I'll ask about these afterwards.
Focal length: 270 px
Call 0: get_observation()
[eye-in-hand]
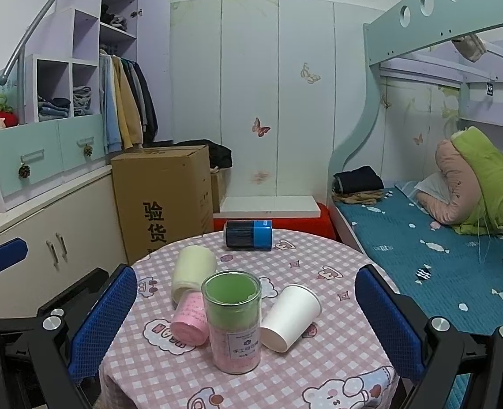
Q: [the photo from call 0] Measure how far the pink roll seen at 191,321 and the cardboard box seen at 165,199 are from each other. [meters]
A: ~0.986 m
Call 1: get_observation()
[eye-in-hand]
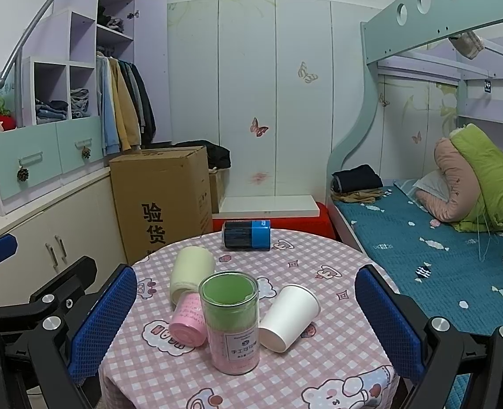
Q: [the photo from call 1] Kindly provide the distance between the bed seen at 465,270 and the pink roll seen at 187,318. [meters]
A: ~1.123 m
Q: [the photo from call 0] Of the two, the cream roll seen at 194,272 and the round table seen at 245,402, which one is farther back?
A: the cream roll
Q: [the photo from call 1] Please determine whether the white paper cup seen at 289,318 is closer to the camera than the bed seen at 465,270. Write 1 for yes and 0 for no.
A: 1
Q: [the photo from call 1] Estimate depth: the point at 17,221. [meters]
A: ~0.652 m
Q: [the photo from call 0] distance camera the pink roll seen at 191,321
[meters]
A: ~0.349 m
